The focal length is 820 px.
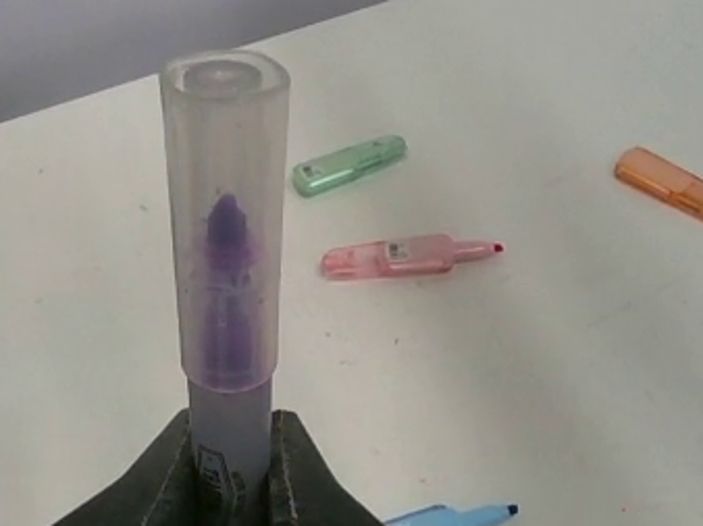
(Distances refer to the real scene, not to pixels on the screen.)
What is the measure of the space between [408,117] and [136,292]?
247 millimetres

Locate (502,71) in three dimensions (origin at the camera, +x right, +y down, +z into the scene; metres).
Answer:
(0.116, -0.148, 0.666)

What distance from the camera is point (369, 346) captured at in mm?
508

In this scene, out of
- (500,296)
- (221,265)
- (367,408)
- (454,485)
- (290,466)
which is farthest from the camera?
(500,296)

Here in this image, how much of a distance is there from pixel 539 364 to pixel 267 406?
405 millimetres

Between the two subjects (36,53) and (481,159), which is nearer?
(481,159)

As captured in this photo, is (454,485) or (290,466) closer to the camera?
(290,466)

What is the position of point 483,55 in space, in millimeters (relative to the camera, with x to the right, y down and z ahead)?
(104, -165, 682)

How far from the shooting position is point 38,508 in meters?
0.452

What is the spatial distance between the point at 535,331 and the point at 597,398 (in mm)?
56

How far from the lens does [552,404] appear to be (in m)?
0.473

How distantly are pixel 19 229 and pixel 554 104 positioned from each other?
0.413 metres

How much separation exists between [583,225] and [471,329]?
112 mm

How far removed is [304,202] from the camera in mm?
593

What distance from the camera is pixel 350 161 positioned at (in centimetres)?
59.8

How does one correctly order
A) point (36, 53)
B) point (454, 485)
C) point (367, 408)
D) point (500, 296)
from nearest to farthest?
point (454, 485), point (367, 408), point (500, 296), point (36, 53)

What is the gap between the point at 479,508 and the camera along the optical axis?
434 mm

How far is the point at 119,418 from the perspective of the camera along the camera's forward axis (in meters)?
0.488

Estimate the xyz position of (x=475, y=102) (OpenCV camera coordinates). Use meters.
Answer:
(0.093, -0.120, 0.646)

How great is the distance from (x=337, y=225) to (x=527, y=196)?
13.1cm

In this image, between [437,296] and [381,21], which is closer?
[437,296]

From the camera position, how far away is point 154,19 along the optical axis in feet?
2.375

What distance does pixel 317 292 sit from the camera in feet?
1.771
